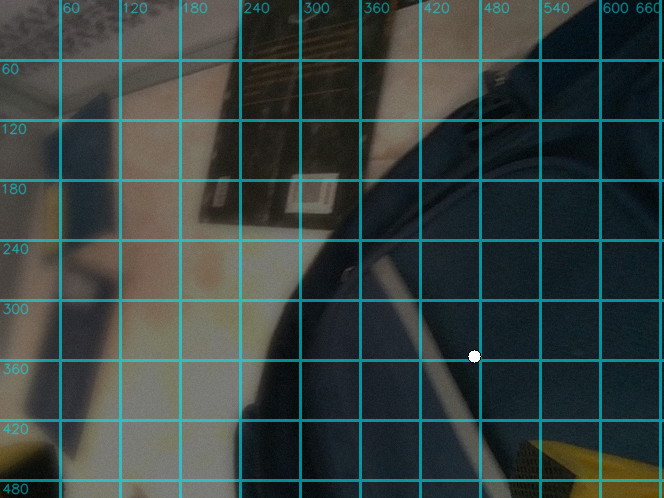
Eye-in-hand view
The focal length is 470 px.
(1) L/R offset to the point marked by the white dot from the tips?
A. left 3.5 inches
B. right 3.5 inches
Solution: B.
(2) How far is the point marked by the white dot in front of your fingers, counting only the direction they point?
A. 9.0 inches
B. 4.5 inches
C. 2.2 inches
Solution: B.
